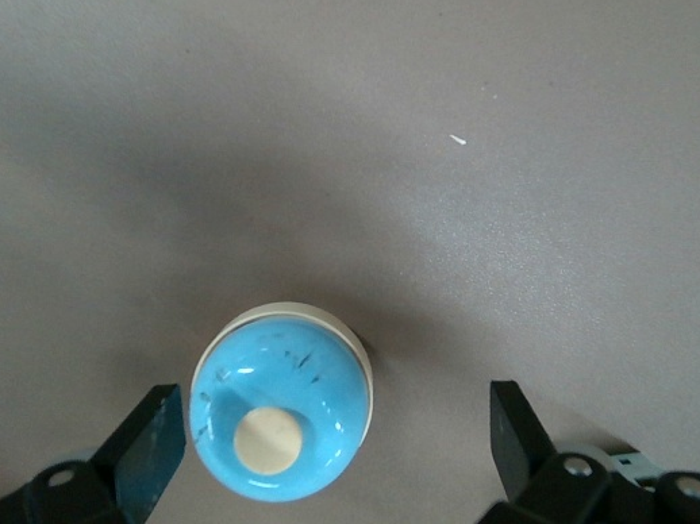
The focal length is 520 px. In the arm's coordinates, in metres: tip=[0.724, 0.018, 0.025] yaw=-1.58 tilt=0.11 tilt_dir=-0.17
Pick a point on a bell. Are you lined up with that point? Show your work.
Bell: at (281, 419)
Spot straight below the gripper: (336, 392)
Gap right in the picture ≈ -0.016 m
Gap up in the picture ≈ -0.003 m
Picture right, in the arm's axes = (cos(yaw), sin(yaw)) = (cos(-1.58), sin(-1.58)) = (-0.009, -1.000)
Picture up, in the arm's axes = (-sin(yaw), cos(yaw)) = (1.000, -0.009)
Move = gap right × picture right + gap up × picture up = -0.016 × (-0.009, -1.000) + (-0.003) × (1.000, -0.009) = (-0.003, 0.016) m
New position = tip + move = (0.724, 0.018) + (-0.003, 0.016) = (0.721, 0.034) m
Length of the move = √((-0.003)² + 0.016²) = 0.016 m
Lined up (within 0.02 m)? 0.016 < 0.02, so yes
